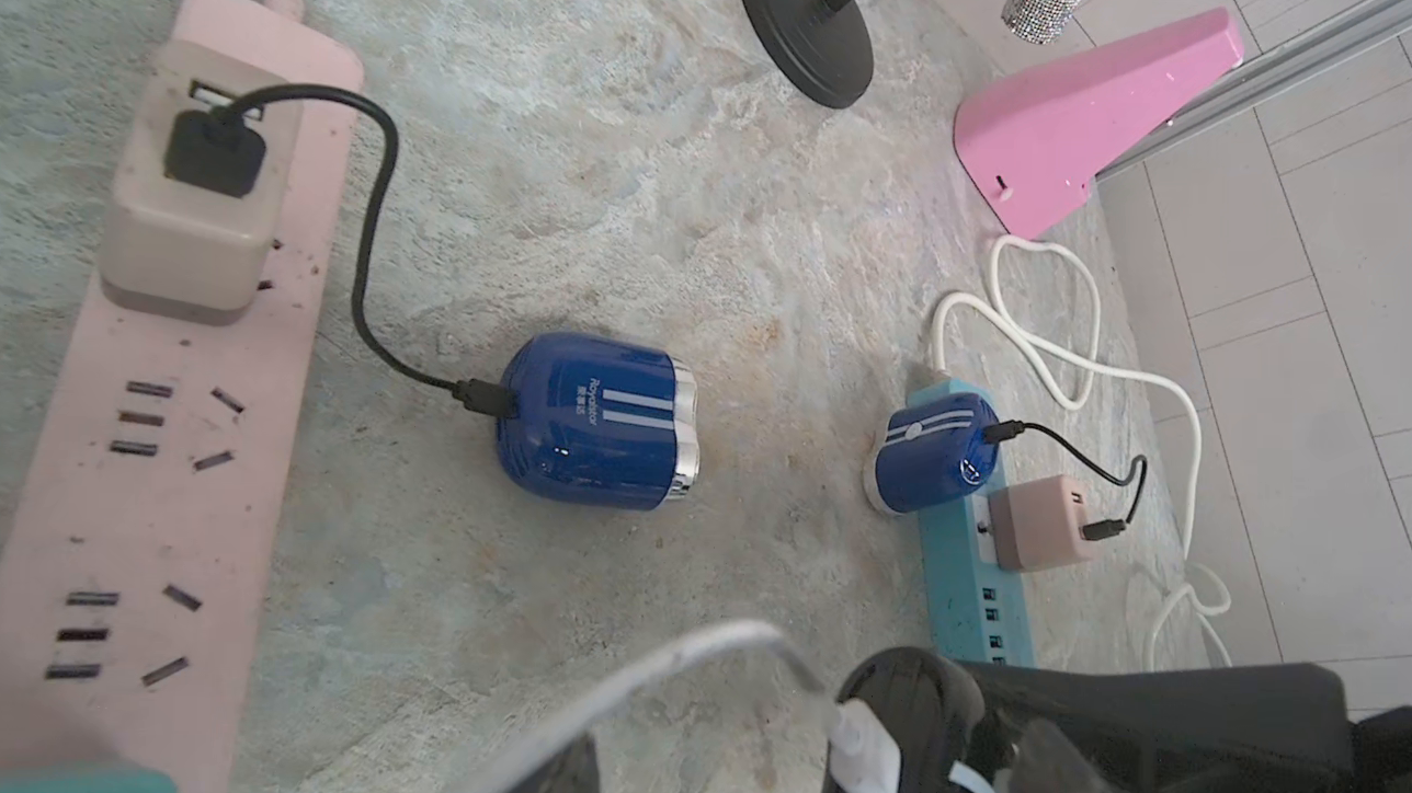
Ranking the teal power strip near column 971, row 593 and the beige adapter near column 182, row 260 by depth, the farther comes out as the teal power strip.
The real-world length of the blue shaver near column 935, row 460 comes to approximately 0.066 m.
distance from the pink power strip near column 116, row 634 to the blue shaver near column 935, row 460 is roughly 0.291 m
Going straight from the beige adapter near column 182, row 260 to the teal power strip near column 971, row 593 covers 0.347 m.
